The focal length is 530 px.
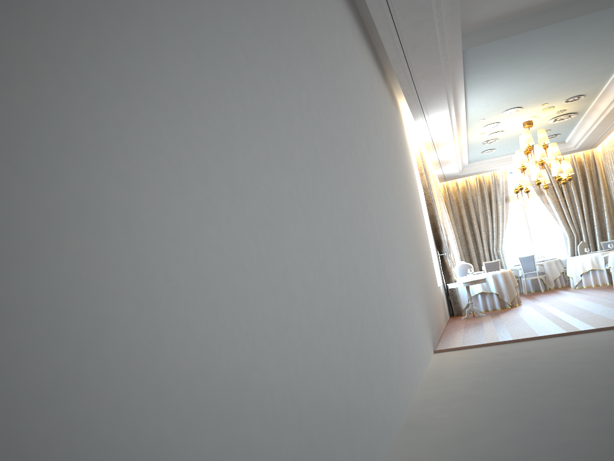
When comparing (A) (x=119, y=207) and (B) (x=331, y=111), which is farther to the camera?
(B) (x=331, y=111)

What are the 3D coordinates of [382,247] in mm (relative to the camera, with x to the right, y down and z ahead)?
(683, 155, 4824)

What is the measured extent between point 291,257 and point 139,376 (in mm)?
1211

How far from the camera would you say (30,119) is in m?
1.02

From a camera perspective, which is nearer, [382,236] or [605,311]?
[382,236]

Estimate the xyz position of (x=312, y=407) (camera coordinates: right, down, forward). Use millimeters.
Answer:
(21, 732, 2204)

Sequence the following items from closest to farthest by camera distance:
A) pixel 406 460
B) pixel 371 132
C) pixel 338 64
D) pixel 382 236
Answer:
pixel 406 460 → pixel 338 64 → pixel 382 236 → pixel 371 132

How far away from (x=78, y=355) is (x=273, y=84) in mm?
1881

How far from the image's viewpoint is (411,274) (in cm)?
662

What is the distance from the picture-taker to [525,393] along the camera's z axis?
4.25 metres

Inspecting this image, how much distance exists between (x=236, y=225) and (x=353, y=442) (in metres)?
1.45

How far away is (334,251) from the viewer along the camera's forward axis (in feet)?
10.2

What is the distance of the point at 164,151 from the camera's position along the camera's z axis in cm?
148

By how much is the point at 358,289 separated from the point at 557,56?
7.70 meters

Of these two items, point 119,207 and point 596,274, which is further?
point 596,274

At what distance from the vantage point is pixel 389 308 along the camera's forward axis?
4523mm

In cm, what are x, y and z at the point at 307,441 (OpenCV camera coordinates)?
(0, 82, 207)

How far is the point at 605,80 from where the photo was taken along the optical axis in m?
10.9

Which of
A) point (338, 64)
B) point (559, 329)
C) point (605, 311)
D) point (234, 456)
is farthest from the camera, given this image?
point (605, 311)

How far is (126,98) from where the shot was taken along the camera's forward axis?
136 cm

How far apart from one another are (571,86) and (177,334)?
1168cm

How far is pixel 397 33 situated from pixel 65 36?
20.2 feet

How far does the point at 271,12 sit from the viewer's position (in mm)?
2851
